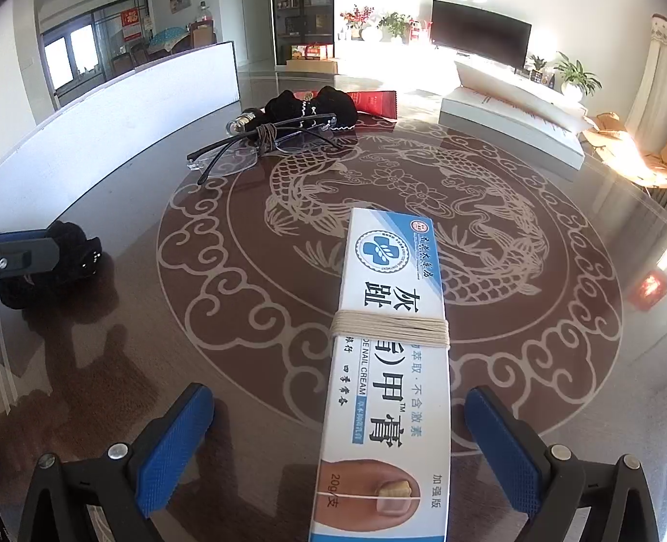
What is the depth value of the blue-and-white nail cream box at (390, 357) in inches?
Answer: Approx. 3.7 inches.
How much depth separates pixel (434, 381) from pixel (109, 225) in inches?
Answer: Approx. 4.2 inches.
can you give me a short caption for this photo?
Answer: a gripper reaches toward a small printed carton on a shiny brown table with an ornate round pattern, in a bright living room.
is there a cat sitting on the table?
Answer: no, there's no cat anywhere in view.
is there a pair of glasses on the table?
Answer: yes, there is
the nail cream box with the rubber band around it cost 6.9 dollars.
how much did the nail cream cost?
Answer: 6.9 dollars
